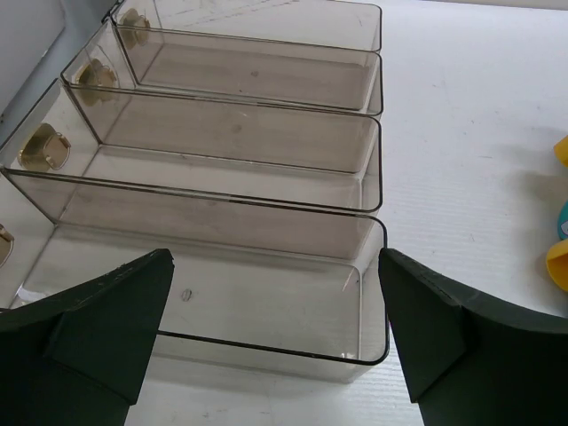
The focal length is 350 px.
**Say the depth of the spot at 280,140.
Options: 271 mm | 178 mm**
271 mm

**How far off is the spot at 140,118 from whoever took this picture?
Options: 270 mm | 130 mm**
270 mm

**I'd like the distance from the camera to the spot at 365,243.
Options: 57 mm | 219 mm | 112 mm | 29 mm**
219 mm

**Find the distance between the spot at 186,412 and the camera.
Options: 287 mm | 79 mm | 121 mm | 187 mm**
187 mm

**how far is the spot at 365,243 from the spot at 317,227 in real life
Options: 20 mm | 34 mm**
34 mm

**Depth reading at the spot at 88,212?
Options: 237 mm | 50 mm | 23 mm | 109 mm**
237 mm

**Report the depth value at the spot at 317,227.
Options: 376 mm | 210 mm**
210 mm

